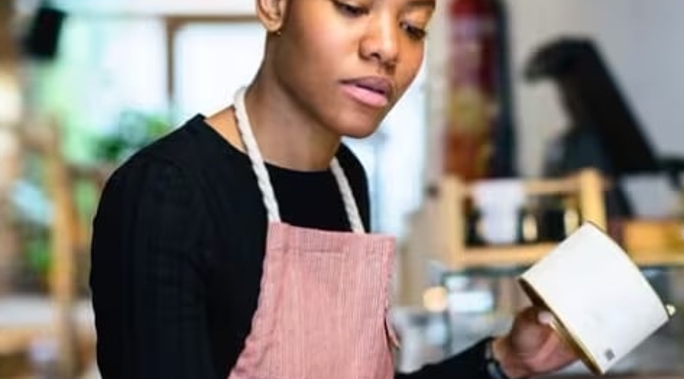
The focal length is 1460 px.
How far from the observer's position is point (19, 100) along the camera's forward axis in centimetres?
982

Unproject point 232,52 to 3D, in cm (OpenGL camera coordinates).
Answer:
(-80, 100, -1073)

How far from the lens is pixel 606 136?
3418 mm

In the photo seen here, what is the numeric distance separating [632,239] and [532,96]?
52.3 inches

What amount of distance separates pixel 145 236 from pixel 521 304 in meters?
1.05

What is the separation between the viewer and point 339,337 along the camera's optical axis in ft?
3.98

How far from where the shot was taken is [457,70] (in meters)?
3.98

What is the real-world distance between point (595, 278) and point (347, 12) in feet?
1.04

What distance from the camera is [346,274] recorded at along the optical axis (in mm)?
1245

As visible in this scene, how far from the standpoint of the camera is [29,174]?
9806mm

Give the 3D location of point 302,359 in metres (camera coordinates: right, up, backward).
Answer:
(-0.03, -0.14, -1.18)

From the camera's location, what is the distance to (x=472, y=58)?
3939mm

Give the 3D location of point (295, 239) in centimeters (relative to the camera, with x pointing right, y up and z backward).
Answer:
(-4, -4, -121)

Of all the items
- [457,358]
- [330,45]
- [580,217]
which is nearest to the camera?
[330,45]

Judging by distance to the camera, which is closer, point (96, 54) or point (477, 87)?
point (477, 87)

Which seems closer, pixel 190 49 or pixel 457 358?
pixel 457 358

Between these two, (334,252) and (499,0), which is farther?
(499,0)

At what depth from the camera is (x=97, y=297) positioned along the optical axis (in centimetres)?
119

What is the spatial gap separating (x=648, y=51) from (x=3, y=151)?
6559 millimetres

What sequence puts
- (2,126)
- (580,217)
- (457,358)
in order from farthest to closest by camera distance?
(2,126) → (580,217) → (457,358)

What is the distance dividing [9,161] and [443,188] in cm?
724

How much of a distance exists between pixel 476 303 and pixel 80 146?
845 centimetres

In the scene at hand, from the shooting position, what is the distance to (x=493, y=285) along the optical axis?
2055 mm
